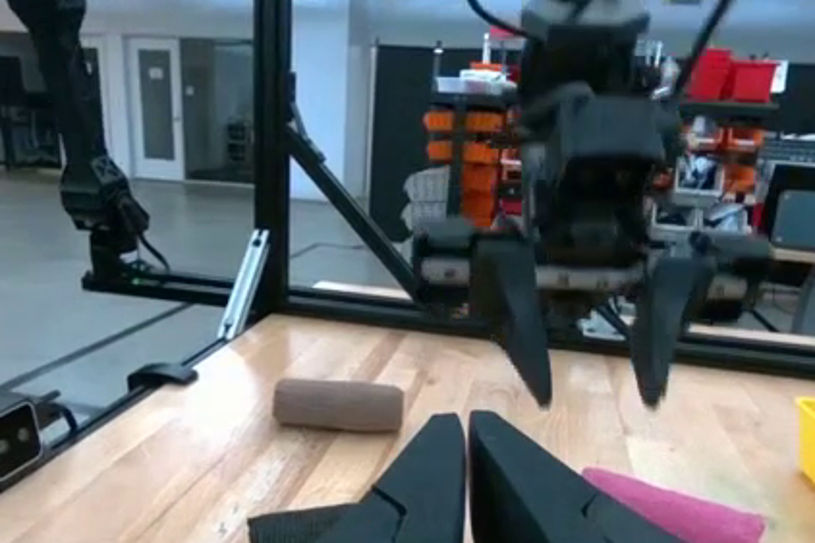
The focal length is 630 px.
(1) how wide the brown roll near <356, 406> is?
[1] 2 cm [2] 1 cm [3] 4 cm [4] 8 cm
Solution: 3
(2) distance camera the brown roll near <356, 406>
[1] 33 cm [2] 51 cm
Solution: 2
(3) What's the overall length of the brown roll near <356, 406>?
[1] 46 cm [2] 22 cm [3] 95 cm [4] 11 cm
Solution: 4
